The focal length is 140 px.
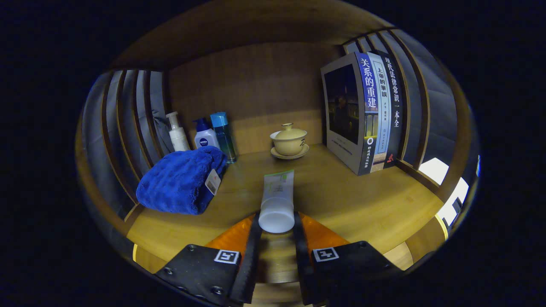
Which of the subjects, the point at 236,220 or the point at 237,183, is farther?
the point at 237,183

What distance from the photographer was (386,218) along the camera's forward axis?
0.135 meters

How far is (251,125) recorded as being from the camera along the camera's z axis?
1.231 ft

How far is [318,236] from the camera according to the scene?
95 millimetres

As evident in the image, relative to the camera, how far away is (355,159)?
0.244 m

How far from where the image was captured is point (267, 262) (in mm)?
116

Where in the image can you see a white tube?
(278, 200)

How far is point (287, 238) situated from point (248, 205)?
0.094m

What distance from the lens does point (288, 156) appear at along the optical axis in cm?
32.9

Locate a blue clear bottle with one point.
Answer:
(223, 135)

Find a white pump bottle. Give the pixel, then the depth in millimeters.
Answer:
(177, 133), 303 millimeters

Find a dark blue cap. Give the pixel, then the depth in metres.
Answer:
(201, 125), 0.309 metres

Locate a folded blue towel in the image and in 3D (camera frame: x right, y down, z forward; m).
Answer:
(181,179), at (-0.163, 0.041, 0.198)

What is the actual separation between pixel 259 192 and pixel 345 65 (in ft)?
1.032

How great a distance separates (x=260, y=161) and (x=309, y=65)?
341 millimetres

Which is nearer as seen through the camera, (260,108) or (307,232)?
(307,232)

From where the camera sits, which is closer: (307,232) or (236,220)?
(307,232)

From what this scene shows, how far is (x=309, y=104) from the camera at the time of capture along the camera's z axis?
357 mm

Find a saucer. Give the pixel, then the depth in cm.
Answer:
[297, 156], 32.8 cm

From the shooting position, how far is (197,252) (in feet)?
0.201

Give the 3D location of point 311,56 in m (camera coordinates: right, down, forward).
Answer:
(0.099, -0.335, 0.285)

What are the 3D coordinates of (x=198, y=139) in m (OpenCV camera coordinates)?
(-0.199, -0.058, 0.314)

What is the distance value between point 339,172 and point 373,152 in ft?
0.281
